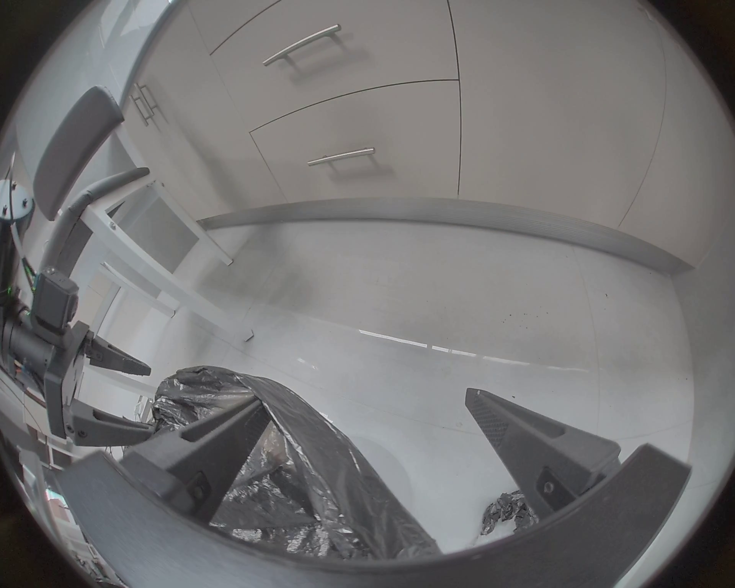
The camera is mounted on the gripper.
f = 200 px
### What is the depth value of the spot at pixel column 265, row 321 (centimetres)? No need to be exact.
Roughly 45 centimetres.

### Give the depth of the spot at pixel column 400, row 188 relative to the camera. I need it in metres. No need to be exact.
Roughly 0.39 metres.

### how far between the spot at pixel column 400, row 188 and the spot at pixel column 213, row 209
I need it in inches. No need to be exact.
Roughly 30 inches.

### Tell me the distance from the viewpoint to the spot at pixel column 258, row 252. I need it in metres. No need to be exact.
Roughly 0.63 metres.

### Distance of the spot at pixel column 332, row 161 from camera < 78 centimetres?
Yes.

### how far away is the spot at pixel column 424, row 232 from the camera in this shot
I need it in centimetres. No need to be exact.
Roughly 49 centimetres.

